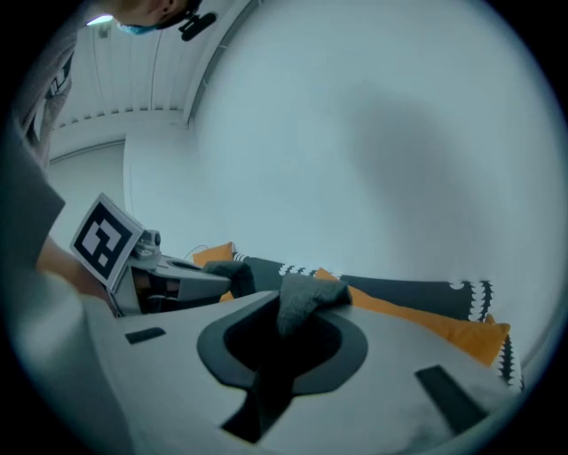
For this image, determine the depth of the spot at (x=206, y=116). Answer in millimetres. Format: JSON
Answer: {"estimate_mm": 1137}
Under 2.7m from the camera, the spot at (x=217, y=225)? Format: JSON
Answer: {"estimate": true}
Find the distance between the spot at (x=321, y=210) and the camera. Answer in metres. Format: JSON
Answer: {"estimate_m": 0.478}
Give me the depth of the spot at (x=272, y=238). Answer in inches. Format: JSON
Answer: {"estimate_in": 28.9}
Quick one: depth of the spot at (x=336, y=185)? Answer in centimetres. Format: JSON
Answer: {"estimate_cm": 41.4}
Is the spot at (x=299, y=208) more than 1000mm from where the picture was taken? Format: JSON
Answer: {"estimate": false}
